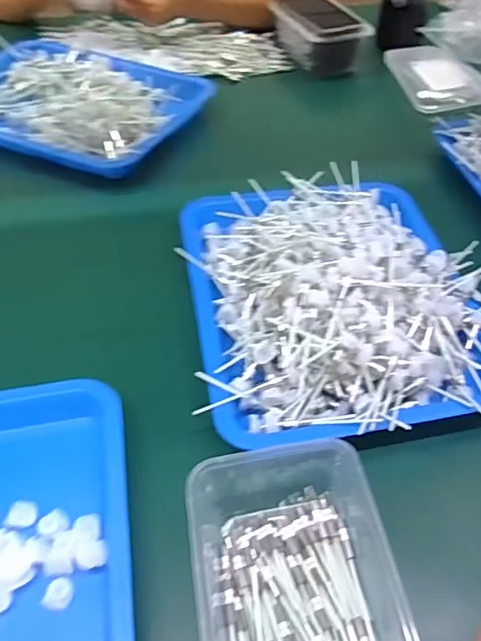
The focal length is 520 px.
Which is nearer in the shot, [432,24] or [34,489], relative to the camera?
[34,489]

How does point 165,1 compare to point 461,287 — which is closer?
point 461,287

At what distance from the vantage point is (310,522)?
1.176 feet

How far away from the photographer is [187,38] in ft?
3.177

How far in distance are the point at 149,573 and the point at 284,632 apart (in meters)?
0.107

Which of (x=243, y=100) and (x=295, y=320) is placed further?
(x=243, y=100)

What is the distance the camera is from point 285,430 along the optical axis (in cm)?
40.0

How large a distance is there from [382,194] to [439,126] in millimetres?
222

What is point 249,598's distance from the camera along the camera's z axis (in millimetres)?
322

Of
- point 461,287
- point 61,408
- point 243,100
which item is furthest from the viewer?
point 243,100

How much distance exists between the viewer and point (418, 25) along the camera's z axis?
926 mm

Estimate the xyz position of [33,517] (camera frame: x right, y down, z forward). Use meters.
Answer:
(-0.144, 0.143, 0.382)

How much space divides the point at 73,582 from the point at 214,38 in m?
0.890

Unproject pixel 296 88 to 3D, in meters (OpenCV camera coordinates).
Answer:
(0.100, -0.375, 0.899)

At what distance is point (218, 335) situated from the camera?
1.555 ft

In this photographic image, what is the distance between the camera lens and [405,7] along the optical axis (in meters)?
0.916

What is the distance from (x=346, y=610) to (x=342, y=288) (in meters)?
0.233

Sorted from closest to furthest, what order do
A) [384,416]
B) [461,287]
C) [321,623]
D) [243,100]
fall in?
[321,623], [384,416], [461,287], [243,100]

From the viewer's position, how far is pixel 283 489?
386 mm

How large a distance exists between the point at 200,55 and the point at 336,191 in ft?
1.506

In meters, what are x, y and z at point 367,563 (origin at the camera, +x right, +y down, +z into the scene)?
(0.086, 0.163, 0.326)

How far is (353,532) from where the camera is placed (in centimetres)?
34.1

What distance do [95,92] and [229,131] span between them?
192mm
